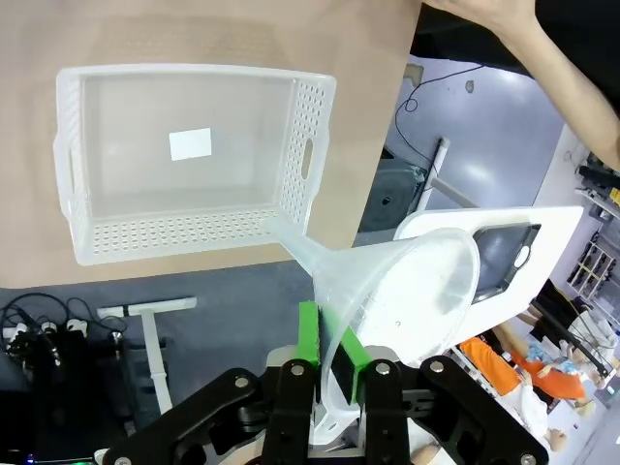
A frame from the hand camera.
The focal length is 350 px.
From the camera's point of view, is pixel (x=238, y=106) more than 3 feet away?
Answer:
no
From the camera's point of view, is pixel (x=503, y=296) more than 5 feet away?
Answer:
no
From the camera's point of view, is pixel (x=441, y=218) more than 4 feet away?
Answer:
no
